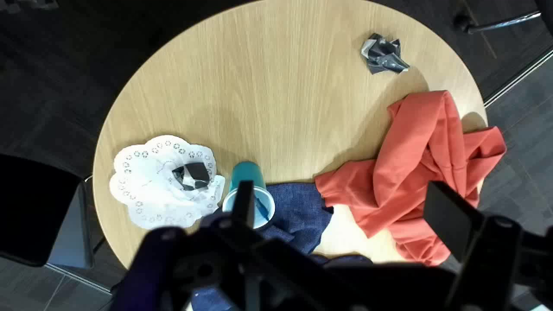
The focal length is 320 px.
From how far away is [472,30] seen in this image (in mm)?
1385

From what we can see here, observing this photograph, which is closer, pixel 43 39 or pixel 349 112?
pixel 349 112

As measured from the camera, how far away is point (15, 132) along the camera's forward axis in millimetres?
1329

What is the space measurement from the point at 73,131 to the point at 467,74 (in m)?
1.460

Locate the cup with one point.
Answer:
(246, 174)

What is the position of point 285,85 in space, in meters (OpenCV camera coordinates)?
(0.013, -0.138, 0.616)

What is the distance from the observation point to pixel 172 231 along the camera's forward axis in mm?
108

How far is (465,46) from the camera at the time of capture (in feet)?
4.834

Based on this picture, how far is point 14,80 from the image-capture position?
123.5 centimetres

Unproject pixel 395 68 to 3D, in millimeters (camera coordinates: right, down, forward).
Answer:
(213, -162, 582)

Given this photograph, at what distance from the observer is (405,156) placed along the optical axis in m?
0.656

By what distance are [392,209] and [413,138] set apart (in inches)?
7.01

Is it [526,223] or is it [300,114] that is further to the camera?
[526,223]

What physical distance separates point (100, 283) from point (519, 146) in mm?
2519

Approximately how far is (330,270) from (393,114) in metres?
0.630

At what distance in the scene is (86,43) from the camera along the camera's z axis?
1213 mm

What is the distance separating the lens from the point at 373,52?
574 mm

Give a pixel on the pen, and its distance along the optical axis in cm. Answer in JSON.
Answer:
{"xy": [262, 209], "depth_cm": 61.6}

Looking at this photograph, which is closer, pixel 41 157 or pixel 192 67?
pixel 192 67
